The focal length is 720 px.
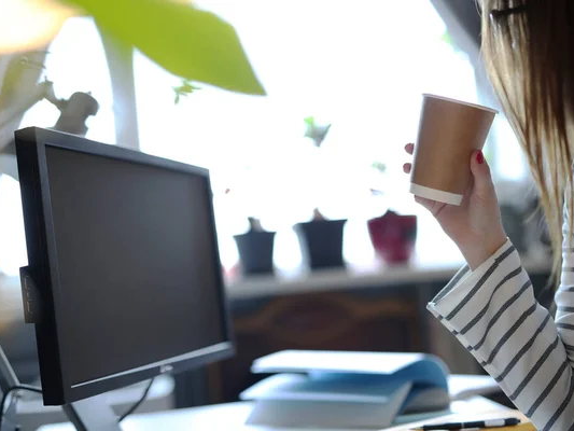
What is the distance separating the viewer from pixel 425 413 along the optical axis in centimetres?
112

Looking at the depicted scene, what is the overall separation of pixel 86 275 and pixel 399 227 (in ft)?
4.55

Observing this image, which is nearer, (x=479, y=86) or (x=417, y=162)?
(x=417, y=162)

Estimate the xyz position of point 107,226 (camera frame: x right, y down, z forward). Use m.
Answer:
(-0.21, 0.01, 0.83)

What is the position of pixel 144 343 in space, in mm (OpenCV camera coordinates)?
(-173, 156, 872)

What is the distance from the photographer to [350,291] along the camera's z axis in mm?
1990

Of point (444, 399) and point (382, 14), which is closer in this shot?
point (444, 399)

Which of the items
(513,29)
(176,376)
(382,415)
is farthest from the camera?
(176,376)

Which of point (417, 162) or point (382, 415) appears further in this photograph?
point (382, 415)

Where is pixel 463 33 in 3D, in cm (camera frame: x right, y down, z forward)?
(50, -51, 202)

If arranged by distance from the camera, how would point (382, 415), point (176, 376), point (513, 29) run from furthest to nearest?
point (176, 376) → point (382, 415) → point (513, 29)

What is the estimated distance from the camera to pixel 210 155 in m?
2.04

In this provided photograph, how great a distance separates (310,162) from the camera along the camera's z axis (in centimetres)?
213

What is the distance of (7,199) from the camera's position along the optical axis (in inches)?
40.4

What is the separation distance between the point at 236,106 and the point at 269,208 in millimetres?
314

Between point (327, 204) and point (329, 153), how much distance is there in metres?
0.15

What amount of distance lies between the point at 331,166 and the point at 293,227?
23 cm

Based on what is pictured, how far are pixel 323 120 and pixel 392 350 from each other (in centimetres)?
68

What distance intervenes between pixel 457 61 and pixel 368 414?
1.44m

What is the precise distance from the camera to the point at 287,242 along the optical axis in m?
2.19

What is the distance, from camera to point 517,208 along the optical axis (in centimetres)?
213

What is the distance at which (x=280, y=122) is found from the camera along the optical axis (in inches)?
83.0

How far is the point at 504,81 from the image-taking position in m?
0.87
